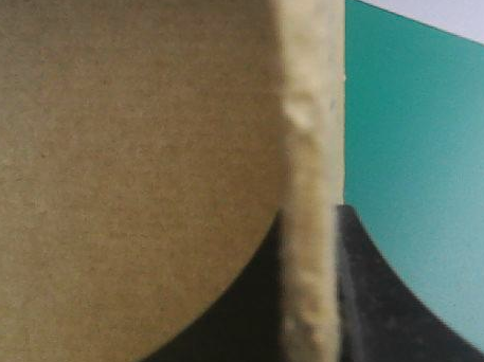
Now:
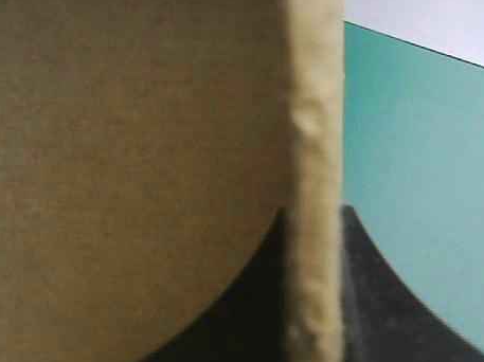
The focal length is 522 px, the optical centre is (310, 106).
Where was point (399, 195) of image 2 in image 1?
[463, 182]
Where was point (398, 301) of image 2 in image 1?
on the gripper
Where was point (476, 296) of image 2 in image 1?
out of view
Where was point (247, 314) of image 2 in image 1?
on the gripper
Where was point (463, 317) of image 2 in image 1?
out of view
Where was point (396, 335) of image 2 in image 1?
on the gripper
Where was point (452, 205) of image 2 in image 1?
out of view
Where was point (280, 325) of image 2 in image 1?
on the gripper
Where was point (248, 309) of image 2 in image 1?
on the gripper
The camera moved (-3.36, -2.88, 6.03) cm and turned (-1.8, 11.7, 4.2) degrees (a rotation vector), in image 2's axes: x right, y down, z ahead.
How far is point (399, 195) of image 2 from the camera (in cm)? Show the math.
Same point in image 1: (463, 182)
Lens distortion: small
Without the rotation = (463, 182) rotated by (1.8, -11.7, -4.2) degrees = (356, 156)
Disparity in x = 356 - 399 = -43 px
Pixels from centre = 356 - 310 = 46 px
Depth = (focal length * move right - pixels from centre * move ahead) / disparity = (522 * (-3.36) - 46 * 6.03) / (-43) = (-1753.92 - 277.38) / (-43) = -2031.3 / (-43) = 47.2 cm
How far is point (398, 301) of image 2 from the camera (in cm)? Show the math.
Same point in image 1: it moves with the camera, so can't triangulate
Estimated depth ≈ 8.1 cm
